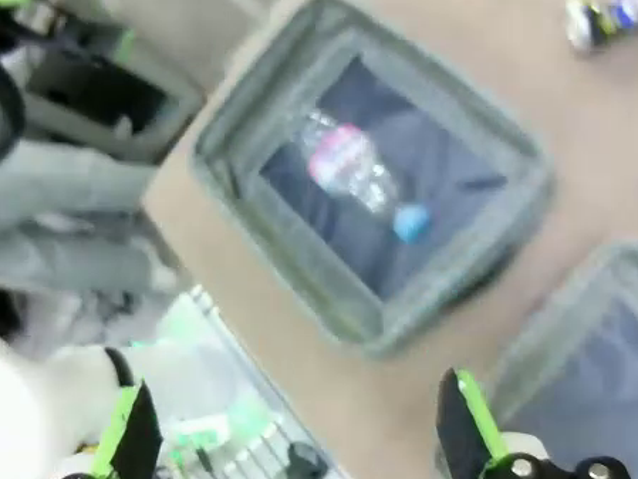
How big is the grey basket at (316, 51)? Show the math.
Physical size ≈ 22.3 cm
Edge pixels: (276, 270), (456, 76)
Apparent size = sqrt((456 - 276)^2 + (270 - 76)^2) = 265 px
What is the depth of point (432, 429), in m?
0.418
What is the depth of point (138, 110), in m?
1.745
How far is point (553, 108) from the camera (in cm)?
39.7
